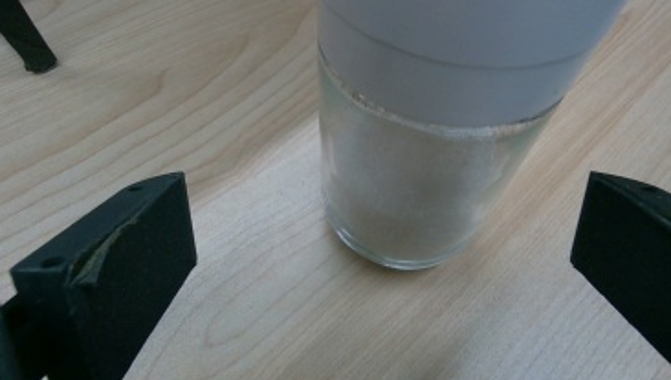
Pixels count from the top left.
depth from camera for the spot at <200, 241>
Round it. ~16 centimeters
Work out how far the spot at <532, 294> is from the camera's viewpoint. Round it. ~15 centimeters
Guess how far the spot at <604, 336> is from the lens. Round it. ~15 centimeters
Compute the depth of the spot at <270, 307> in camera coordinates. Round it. ~15 centimeters
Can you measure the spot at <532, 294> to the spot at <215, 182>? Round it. ~14 centimeters
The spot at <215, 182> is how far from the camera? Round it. ~17 centimeters
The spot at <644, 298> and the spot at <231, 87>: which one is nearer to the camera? The spot at <644, 298>
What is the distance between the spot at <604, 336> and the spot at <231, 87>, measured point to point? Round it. ~20 centimeters
